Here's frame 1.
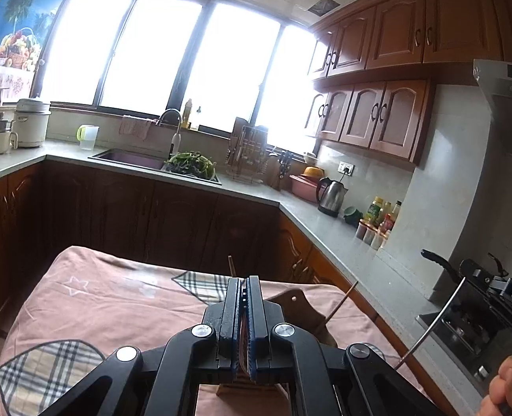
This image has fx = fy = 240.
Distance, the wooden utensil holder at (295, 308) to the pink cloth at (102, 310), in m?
0.34

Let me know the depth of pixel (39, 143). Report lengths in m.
1.03

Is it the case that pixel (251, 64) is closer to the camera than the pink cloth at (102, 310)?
no

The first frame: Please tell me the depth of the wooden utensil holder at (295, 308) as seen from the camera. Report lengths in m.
0.32

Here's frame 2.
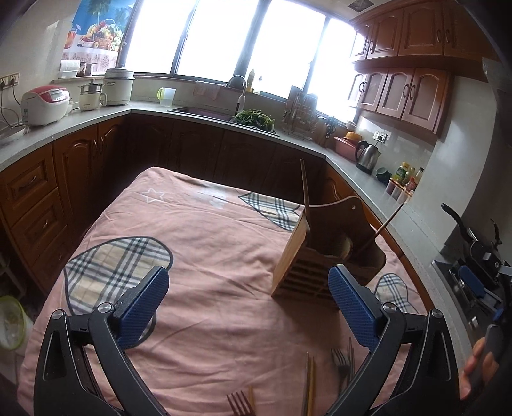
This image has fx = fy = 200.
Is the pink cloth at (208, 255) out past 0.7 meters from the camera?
no

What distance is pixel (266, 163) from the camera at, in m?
1.32

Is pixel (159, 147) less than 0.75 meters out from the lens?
no

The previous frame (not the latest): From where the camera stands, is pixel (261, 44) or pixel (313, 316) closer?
pixel (313, 316)

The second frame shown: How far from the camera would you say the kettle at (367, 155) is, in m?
1.27

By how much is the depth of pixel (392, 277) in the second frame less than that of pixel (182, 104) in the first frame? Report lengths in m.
1.38

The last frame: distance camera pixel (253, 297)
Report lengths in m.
0.29

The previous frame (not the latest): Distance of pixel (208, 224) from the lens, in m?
1.38

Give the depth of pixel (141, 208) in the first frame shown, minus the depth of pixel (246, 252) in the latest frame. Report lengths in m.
0.87

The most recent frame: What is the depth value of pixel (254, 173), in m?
1.37

